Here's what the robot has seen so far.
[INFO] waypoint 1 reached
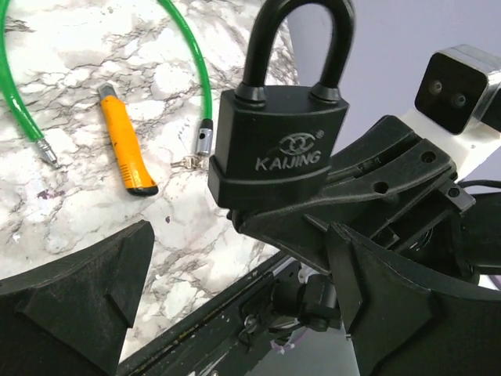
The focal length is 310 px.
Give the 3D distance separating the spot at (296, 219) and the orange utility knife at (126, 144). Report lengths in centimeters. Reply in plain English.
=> Approximately 27.2 cm.
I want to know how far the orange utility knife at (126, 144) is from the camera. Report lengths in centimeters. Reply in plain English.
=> 36.3 cm, roughly.
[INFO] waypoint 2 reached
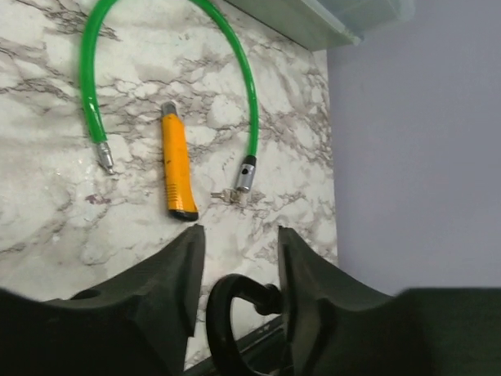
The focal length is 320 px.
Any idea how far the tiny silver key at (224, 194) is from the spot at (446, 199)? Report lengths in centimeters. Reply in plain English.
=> They're about 49.1 cm apart.
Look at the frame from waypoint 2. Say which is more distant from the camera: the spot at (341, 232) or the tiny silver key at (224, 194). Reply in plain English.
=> The spot at (341, 232), by depth.
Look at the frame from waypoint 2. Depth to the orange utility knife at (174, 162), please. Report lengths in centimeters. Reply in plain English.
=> That's 36.6 cm.
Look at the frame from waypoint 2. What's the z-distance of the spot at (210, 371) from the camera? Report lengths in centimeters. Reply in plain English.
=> 41.7 cm or so.
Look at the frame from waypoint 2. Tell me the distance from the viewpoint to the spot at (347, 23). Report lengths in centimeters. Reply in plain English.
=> The camera is 56.8 cm from the spot at (347, 23).
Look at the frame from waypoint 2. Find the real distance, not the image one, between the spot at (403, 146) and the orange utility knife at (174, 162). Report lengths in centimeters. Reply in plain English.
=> Somewhere around 55.2 cm.
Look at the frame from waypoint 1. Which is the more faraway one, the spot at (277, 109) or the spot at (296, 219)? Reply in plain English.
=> The spot at (296, 219), it's more distant.
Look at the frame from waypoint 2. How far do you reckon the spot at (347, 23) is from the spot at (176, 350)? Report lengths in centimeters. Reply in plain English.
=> It's about 61.6 cm.
